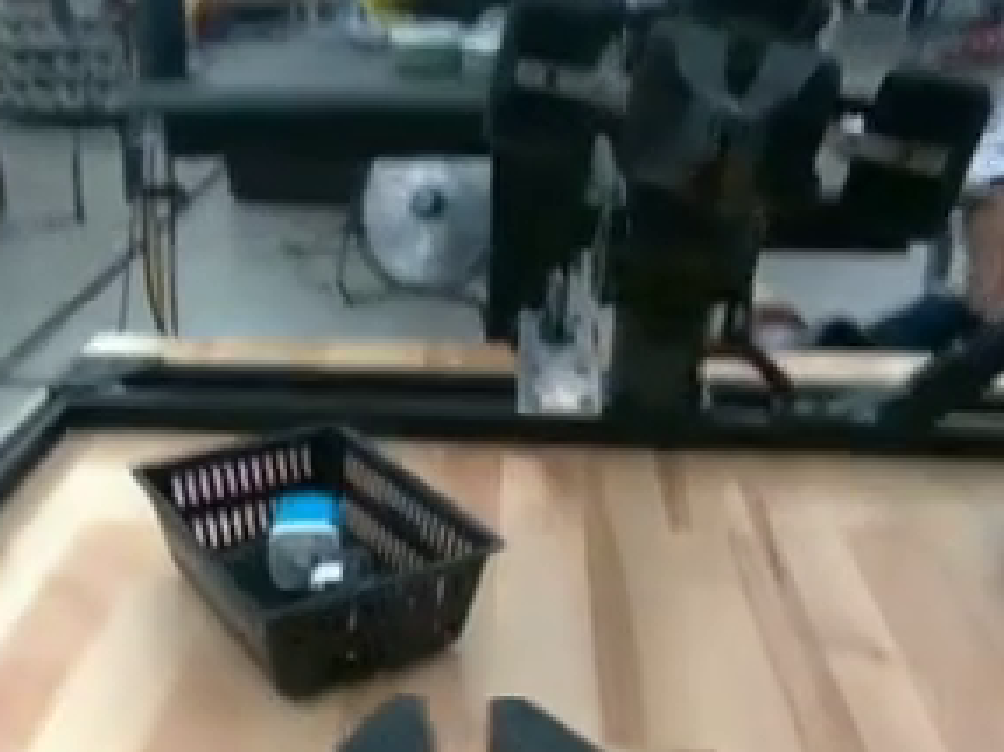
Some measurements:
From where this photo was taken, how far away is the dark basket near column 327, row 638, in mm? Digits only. 472
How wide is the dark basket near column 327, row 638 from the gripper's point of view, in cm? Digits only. 12.0
